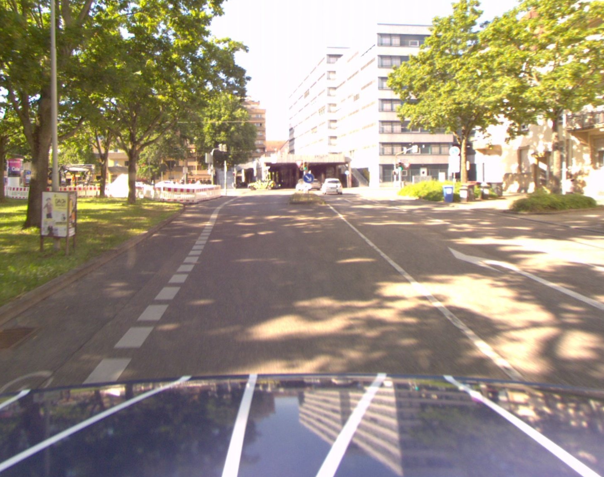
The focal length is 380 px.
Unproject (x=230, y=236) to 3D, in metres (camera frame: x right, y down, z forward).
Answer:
(-2.19, -0.09, 11.04)

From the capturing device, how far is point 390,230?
40.0 feet

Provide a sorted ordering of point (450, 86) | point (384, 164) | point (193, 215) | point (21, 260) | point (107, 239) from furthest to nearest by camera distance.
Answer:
point (384, 164) → point (450, 86) → point (193, 215) → point (107, 239) → point (21, 260)

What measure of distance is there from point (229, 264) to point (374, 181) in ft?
209

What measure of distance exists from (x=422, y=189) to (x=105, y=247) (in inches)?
981

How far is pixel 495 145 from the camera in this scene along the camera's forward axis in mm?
35740

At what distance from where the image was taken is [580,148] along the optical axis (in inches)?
1044

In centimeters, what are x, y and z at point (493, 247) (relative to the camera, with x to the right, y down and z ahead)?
(451, 12, 1001)

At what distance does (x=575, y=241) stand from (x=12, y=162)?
4067cm

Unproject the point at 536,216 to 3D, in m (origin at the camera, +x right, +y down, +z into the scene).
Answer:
(9.28, -1.03, 16.76)

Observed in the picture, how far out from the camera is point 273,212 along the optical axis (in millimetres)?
18003

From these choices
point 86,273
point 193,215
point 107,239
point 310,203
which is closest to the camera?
point 86,273

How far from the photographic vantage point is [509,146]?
35.0 meters

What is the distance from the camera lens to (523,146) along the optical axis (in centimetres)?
3294

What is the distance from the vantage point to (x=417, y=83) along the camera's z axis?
85.3ft

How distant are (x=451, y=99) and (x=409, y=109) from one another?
5659mm

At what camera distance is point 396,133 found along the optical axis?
2612 inches

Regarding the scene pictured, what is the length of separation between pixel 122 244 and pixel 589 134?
93.4ft

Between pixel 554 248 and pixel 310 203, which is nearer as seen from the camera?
pixel 554 248

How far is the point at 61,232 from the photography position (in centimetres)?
669

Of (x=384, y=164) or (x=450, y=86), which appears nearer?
(x=450, y=86)

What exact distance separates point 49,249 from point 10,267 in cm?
200
